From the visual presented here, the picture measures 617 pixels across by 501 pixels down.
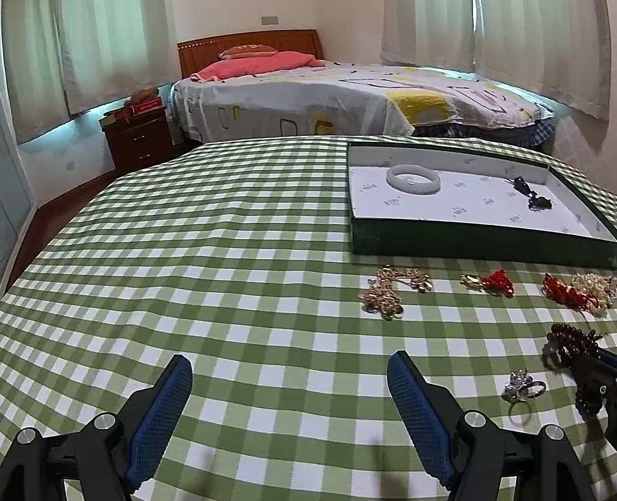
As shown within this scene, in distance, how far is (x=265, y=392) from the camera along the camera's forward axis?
15.7 cm

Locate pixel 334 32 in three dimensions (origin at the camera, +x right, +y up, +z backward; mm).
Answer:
(270, 2052, -2316)

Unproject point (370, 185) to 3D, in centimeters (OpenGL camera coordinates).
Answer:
(7.5, 7.9, -35.8)

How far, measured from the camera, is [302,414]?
145 mm

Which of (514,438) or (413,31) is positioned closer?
(514,438)

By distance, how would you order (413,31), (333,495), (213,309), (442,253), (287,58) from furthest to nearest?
(287,58), (413,31), (442,253), (213,309), (333,495)

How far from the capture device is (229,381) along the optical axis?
0.533 feet

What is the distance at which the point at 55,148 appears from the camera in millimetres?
1644

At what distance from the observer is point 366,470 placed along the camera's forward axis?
0.117 m

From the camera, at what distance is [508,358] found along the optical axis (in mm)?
159

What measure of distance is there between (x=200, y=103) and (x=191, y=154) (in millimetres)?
1166

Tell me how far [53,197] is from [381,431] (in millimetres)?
2705

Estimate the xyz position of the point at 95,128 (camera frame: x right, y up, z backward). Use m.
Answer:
(-1.603, 0.989, -1.794)

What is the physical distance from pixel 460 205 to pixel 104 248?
408 millimetres

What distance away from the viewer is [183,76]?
197.8cm

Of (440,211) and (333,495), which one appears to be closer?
(333,495)

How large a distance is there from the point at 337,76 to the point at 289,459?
3.958ft

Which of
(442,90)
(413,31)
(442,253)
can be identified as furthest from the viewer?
(413,31)

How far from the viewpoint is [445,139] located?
585 millimetres

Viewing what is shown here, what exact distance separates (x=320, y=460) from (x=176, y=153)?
2.275 metres

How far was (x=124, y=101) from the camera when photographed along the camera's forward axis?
5.914 feet

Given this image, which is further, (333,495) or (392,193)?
(392,193)

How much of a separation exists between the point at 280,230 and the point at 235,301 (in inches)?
3.78
